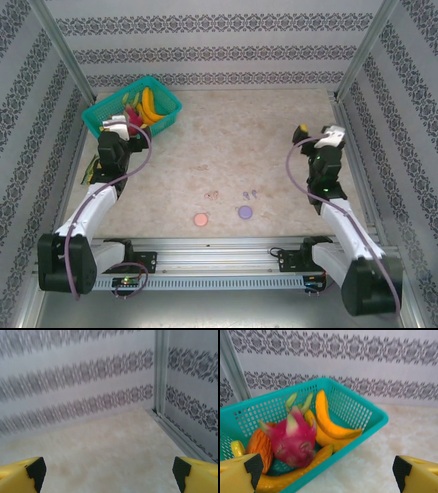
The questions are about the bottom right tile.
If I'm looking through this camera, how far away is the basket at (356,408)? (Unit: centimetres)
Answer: 38.9 centimetres.
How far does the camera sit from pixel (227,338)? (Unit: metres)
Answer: 0.398 metres.
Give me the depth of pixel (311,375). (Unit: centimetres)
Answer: 47.6 centimetres.
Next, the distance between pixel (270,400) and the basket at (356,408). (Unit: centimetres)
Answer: 24.3 centimetres.
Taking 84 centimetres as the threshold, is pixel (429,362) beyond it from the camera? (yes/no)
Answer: No.
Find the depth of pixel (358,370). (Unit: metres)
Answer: 0.459 metres.
